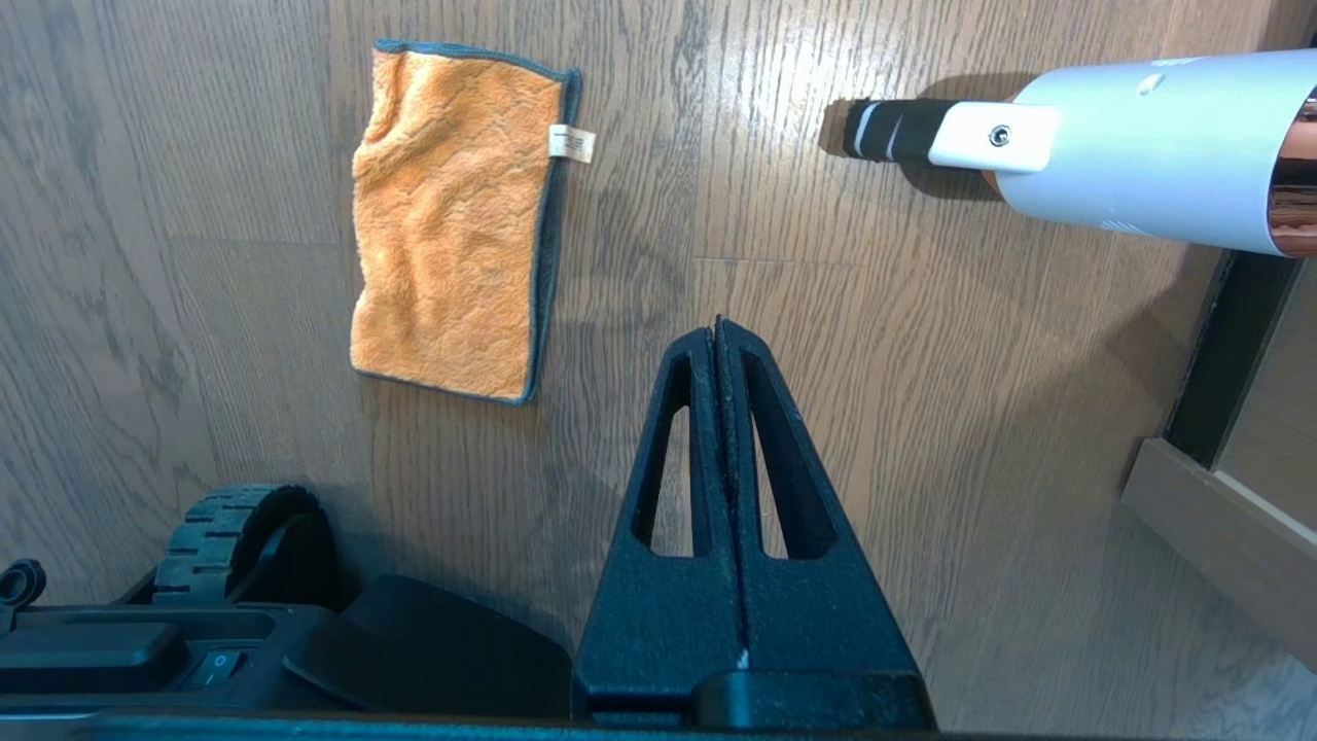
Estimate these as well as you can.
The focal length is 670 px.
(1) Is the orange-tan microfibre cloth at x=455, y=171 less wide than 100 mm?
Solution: No
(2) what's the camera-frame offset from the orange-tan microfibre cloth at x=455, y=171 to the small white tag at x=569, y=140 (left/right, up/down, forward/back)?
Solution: Right by 77 mm, then up by 17 mm, then back by 9 mm
